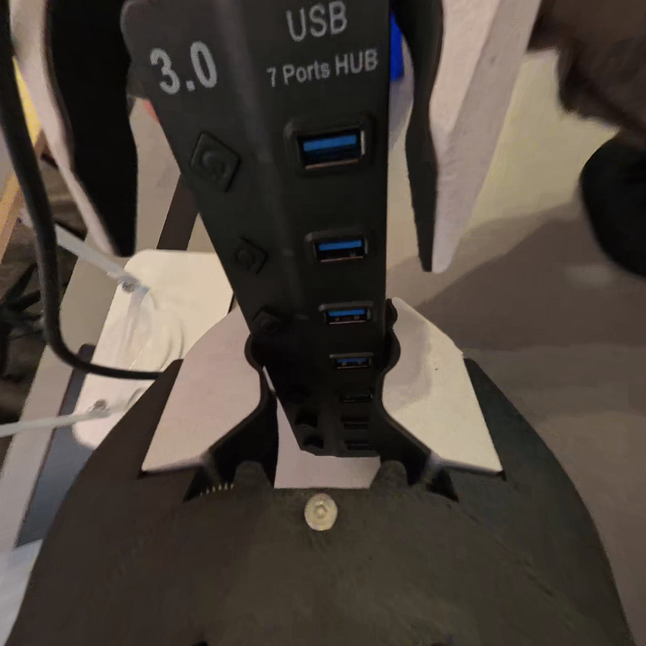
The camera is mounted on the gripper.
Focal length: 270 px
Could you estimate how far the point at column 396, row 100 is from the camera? about 28.2cm
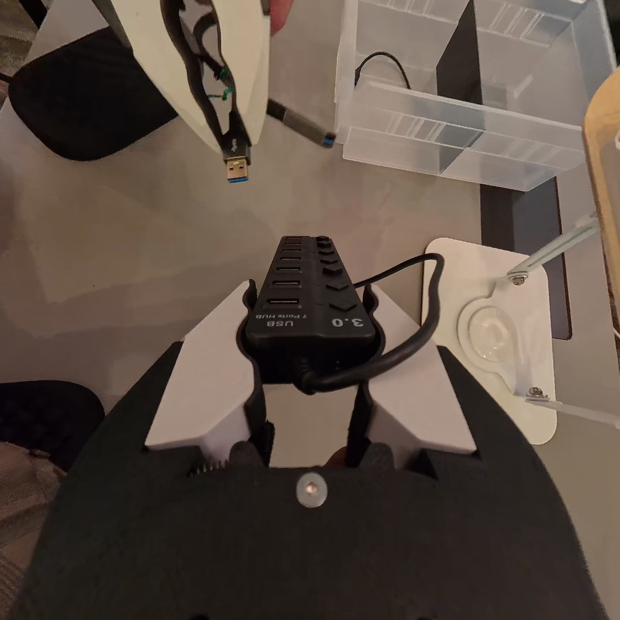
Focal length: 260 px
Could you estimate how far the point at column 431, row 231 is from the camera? about 32.9cm
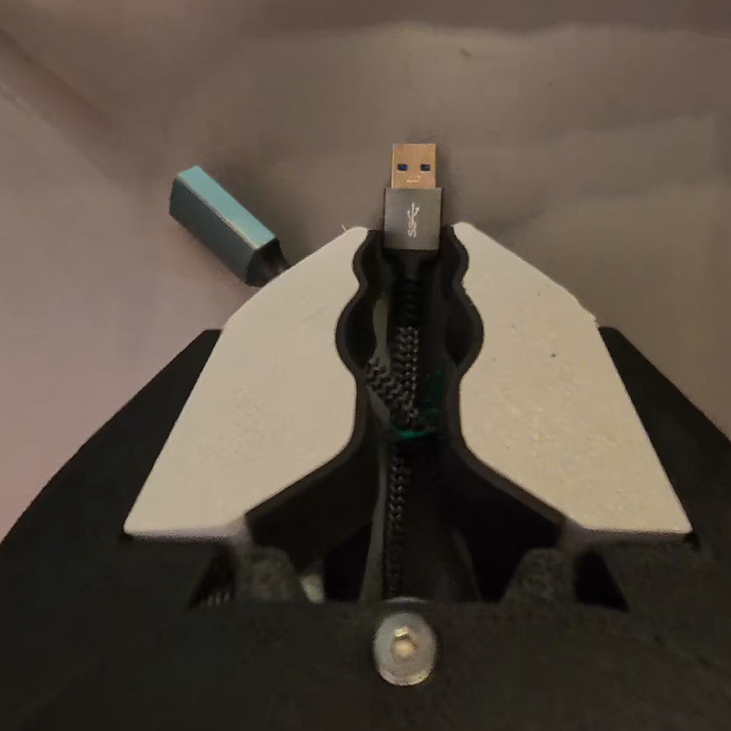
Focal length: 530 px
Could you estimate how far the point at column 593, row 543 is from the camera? about 6.4cm
